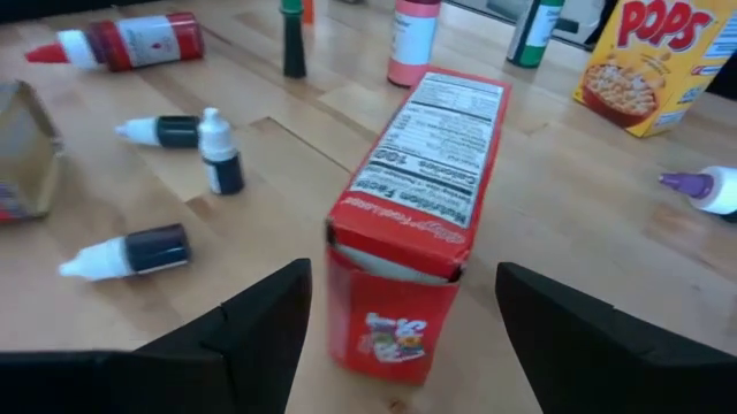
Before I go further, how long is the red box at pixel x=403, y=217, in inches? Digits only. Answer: 5.4
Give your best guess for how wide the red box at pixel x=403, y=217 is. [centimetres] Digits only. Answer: 4.0
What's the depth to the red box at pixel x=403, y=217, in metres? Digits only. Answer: 0.105
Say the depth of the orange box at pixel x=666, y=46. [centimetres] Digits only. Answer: 26.0
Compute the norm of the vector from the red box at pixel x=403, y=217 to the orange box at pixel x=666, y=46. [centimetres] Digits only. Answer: 27.8
